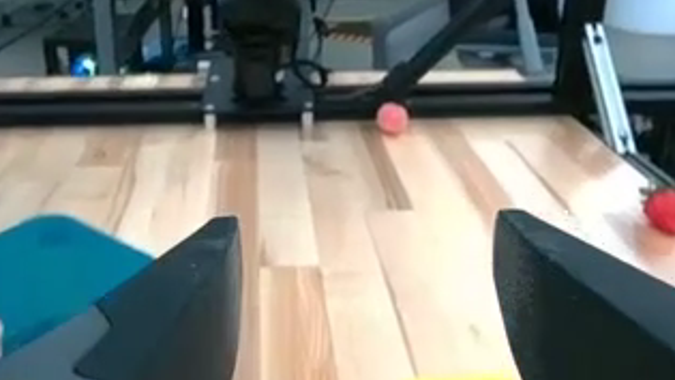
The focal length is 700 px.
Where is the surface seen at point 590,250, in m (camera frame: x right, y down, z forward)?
(0.032, 0.008, 0.092)

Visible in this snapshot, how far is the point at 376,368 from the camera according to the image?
427mm

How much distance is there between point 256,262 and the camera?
0.528 meters

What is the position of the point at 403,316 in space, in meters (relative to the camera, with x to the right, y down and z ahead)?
(0.043, 0.083, 0.474)

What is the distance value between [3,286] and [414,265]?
0.935 ft

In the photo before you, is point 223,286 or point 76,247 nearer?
point 223,286

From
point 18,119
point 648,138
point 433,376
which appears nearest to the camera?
point 433,376

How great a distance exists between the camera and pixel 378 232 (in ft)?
1.888

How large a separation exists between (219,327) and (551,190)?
609mm

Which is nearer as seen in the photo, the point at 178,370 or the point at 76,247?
the point at 178,370

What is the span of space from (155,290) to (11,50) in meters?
4.038

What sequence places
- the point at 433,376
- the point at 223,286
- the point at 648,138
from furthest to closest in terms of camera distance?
the point at 648,138, the point at 433,376, the point at 223,286

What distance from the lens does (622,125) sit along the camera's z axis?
761mm

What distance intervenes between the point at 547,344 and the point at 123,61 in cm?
233.9

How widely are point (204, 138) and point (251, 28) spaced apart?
5.05 inches

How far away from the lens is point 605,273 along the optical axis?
0.085 metres

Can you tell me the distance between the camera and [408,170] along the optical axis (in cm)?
69.0

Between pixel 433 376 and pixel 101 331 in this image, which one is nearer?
pixel 101 331

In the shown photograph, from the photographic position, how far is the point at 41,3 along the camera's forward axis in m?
4.444

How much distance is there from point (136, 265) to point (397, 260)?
20.9 centimetres

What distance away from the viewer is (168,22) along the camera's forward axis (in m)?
3.168

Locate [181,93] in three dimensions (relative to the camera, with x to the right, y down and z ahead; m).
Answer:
(-0.186, -0.114, 0.805)

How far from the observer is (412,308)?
0.482 metres
